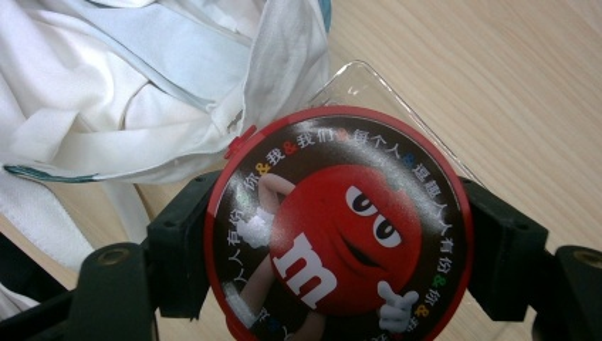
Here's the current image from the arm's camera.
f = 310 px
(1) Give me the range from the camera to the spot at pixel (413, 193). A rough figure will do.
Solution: 0.07 m
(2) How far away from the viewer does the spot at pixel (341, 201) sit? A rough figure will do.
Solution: 0.07 m
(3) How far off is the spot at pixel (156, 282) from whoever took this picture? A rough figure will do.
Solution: 0.07 m
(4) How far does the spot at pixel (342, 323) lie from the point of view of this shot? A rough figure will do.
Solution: 0.07 m
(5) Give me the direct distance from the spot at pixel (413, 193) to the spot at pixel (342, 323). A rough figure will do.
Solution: 0.03 m
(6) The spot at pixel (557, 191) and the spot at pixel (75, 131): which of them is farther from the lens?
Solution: the spot at pixel (557, 191)
